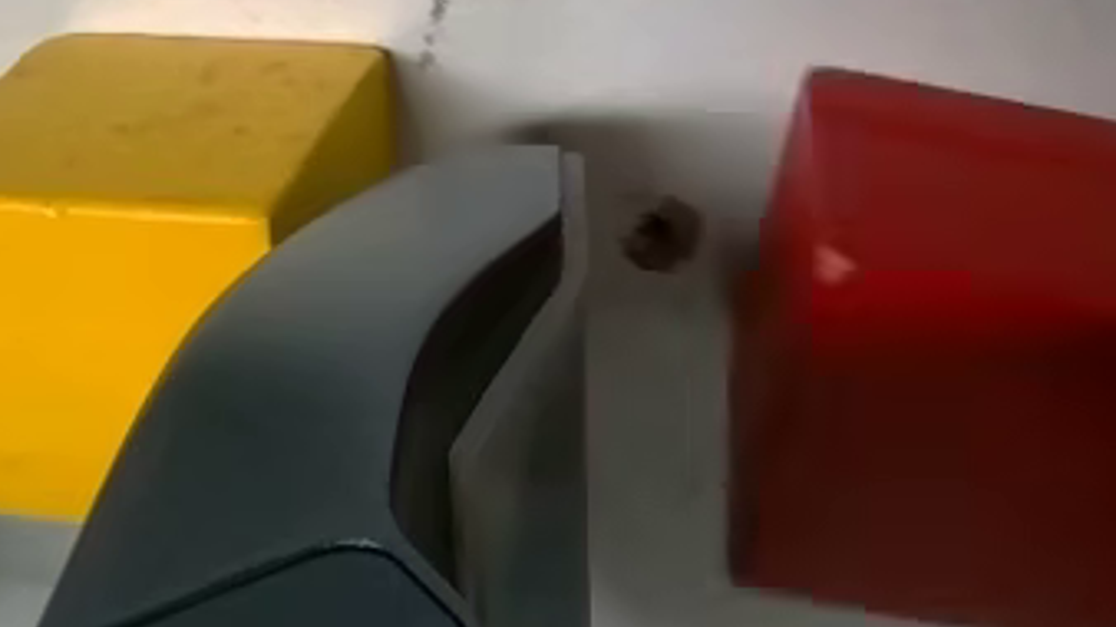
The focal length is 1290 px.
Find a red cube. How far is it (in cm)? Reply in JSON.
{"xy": [1005, 348], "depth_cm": 11.3}
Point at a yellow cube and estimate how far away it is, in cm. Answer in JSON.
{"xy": [120, 176], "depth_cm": 12.6}
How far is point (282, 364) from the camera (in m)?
0.09
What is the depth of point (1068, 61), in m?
0.14
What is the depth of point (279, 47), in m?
0.15
